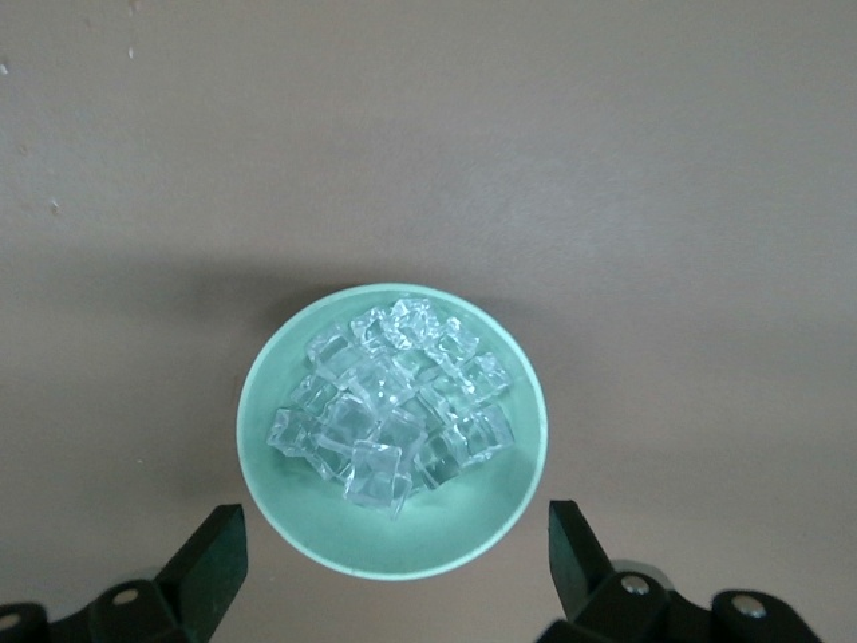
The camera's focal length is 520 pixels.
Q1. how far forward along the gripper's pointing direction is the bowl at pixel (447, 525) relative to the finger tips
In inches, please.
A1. 3.1

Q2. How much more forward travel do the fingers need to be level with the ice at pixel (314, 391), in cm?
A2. 8.5

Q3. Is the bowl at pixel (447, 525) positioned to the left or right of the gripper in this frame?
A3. right

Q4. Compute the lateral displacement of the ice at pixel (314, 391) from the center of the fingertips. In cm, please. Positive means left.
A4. 4.4

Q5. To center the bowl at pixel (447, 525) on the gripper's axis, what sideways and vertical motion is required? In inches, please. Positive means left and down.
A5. [-0.8, 1.8]

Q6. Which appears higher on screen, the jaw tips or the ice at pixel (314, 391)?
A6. the ice at pixel (314, 391)

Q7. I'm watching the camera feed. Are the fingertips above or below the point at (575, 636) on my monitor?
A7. above

